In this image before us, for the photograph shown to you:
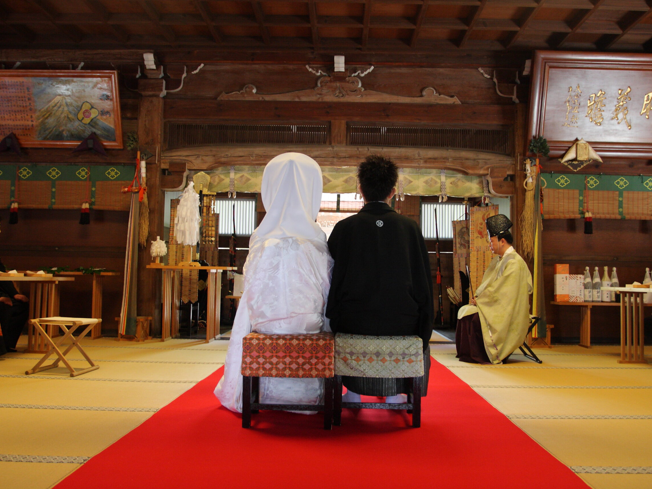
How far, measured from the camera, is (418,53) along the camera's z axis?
6.18 m

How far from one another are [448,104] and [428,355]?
445cm

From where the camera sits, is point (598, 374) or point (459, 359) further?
point (459, 359)

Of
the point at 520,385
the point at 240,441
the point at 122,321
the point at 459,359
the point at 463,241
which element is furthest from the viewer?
the point at 463,241

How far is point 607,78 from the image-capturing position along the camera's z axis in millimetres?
5846

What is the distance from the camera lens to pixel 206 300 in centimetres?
684

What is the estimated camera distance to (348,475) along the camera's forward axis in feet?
5.83

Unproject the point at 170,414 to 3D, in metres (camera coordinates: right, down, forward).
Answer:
(-0.84, 0.92, 2.60)

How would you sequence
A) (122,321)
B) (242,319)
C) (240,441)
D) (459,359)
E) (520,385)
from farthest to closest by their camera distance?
(122,321)
(459,359)
(520,385)
(242,319)
(240,441)

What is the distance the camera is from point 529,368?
4259mm

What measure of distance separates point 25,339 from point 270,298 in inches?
182

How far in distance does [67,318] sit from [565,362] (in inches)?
176

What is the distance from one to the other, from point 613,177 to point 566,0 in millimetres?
2431

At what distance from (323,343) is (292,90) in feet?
15.3

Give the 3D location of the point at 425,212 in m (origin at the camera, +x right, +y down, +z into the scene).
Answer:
(1.98, -0.64, 9.42)

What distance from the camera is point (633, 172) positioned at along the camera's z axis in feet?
20.3

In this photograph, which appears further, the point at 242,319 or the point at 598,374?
the point at 598,374

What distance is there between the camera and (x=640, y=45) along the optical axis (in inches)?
235

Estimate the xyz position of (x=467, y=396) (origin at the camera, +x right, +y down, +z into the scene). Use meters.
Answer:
(0.93, 0.99, 3.11)

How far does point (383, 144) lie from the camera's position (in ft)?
20.5

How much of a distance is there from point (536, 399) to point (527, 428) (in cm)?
73

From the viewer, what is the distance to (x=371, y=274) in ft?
7.75

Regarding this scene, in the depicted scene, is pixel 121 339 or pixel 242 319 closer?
pixel 242 319
